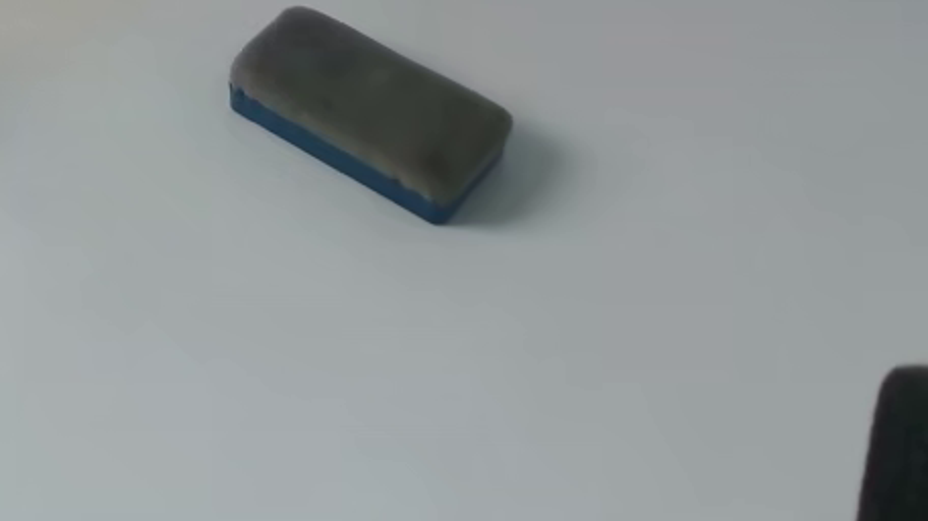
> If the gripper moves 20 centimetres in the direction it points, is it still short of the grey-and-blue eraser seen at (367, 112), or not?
Yes
